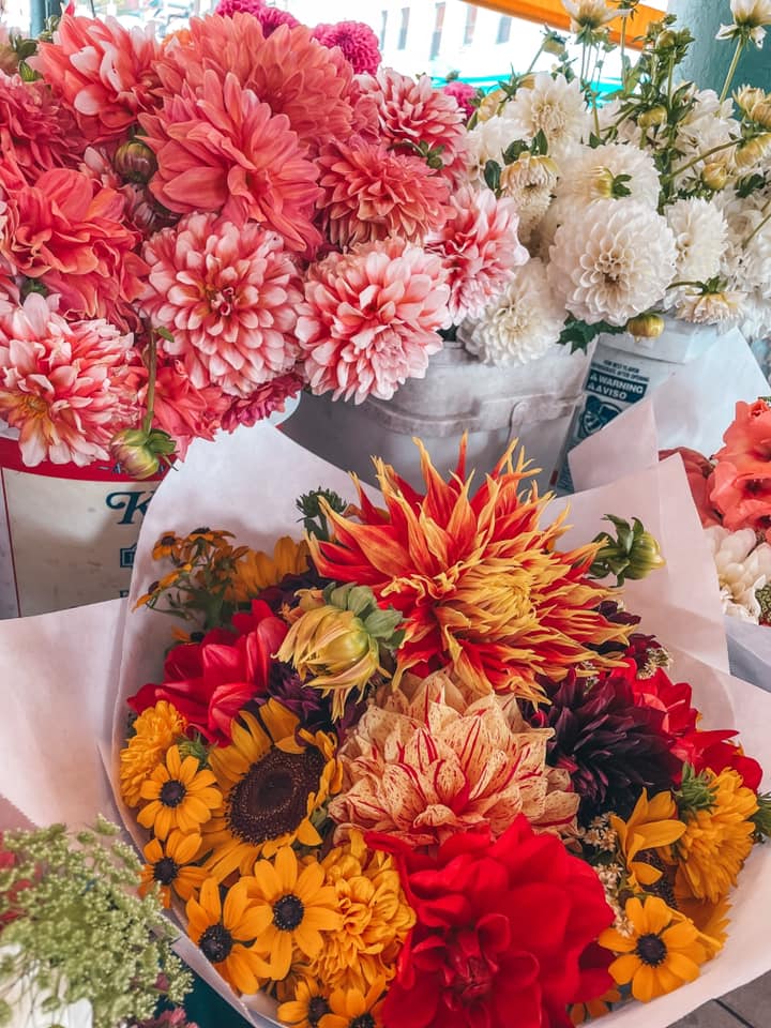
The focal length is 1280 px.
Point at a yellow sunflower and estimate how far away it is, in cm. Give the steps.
Location: (268, 789)
Edge pixels: (223, 879), (298, 719)
Size in pixels = √((298 − 223)² + (879 − 719)²) = 177 px
True size ≈ 11.0 cm
Depth = focal length × true size / size in pixels = 1280 × 11.0 / 177 = 79.5 cm
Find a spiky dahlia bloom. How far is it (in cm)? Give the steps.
Location: (473, 578)
Edge pixels: (330, 514), (595, 655)
Size in pixels = √((595 − 330)² + (655 − 514)²) = 300 px
True size ≈ 19.5 cm
Depth = focal length × true size / size in pixels = 1280 × 19.5 / 300 = 83.2 cm
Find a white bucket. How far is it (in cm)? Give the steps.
Location: (451, 416)
Edge pixels: (290, 437), (579, 398)
Size in pixels = √((579 − 290)² + (437 − 398)²) = 292 px
True size ≈ 26.4 cm
Depth = focal length × true size / size in pixels = 1280 × 26.4 / 292 = 115.7 cm
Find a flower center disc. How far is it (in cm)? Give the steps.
Location: (274, 795)
Edge pixels: (236, 834), (317, 750)
Size in pixels = √((317 − 236)² + (834 − 750)²) = 117 px
True size ≈ 7.3 cm
Depth = focal length × true size / size in pixels = 1280 × 7.3 / 117 = 79.9 cm
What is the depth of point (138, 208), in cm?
86.7
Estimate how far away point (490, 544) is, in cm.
83.9
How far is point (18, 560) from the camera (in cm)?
101.9
